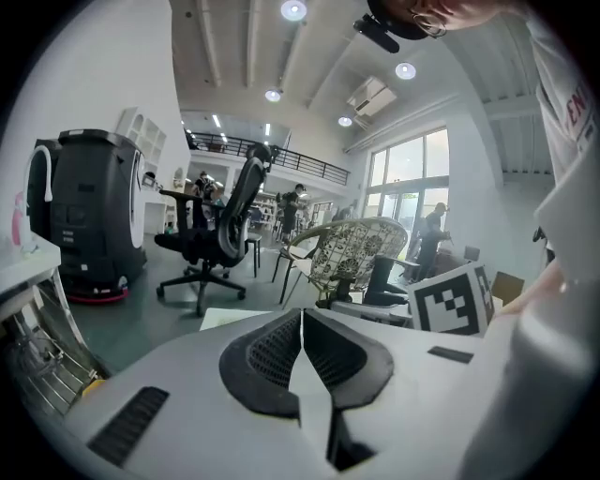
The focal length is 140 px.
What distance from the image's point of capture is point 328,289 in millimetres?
530

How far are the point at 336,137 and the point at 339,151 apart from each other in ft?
2.130

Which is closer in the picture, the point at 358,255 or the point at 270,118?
the point at 358,255

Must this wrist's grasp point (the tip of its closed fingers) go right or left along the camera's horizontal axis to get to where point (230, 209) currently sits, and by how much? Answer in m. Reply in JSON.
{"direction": "left", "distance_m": 0.411}

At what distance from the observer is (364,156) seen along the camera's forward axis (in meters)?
5.260

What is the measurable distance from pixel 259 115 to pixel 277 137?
1154 millimetres

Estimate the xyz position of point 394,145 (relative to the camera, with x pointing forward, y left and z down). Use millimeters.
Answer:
(4233, -3532, -3571)

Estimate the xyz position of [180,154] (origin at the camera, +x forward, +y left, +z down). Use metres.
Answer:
(2.496, 2.913, -2.067)

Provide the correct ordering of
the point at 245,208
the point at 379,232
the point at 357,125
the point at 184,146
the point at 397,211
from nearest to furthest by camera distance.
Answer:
the point at 379,232 < the point at 245,208 < the point at 184,146 < the point at 397,211 < the point at 357,125

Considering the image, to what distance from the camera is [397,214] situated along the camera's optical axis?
4.196 meters

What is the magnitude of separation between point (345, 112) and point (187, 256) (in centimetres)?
679.6

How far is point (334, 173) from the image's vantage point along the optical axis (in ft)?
19.684

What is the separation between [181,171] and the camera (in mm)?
2752

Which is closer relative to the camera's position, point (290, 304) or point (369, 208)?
point (290, 304)

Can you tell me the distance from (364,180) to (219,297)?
6.095 m

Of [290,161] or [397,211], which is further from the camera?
[290,161]

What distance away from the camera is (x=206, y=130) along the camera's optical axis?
4.241m

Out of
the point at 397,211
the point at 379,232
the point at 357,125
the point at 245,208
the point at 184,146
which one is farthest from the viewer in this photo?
the point at 357,125

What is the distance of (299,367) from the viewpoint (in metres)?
0.173

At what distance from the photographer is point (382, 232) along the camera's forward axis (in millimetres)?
424

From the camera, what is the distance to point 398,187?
4.101 meters

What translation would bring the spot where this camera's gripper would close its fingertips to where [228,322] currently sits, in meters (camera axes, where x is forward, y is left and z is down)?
(0.117, 0.144, 0.101)

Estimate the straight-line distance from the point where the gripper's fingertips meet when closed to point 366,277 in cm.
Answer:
50.3

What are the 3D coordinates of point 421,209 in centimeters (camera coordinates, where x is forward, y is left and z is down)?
(338.1, -352.2, -88.2)

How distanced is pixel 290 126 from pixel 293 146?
2.863ft

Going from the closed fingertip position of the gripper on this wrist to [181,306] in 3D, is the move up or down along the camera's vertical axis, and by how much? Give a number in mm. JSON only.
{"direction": "down", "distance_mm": 397}

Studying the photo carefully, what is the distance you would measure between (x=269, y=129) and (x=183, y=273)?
6016mm
